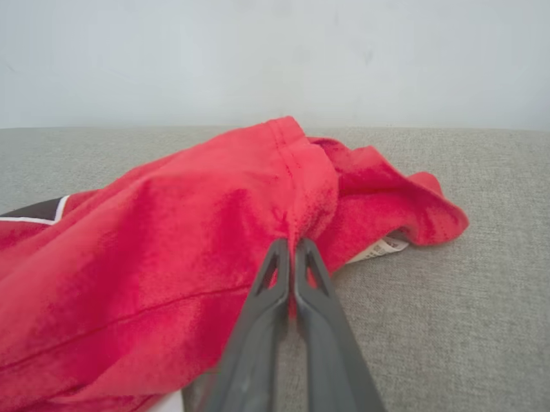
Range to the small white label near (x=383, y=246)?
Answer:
132 millimeters
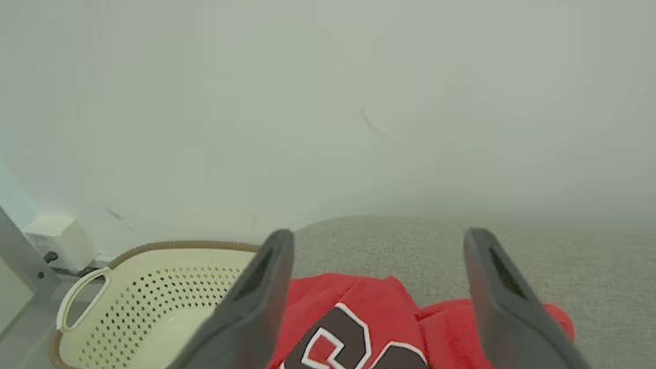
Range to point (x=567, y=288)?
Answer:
256 millimeters
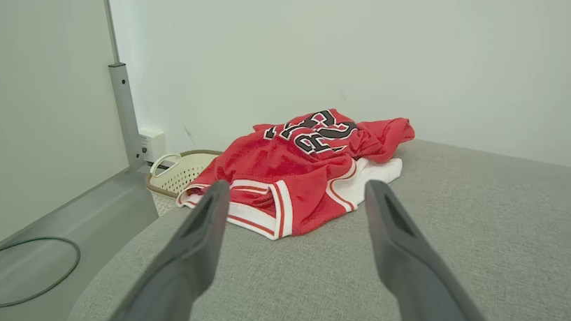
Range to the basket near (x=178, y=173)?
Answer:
968 millimeters
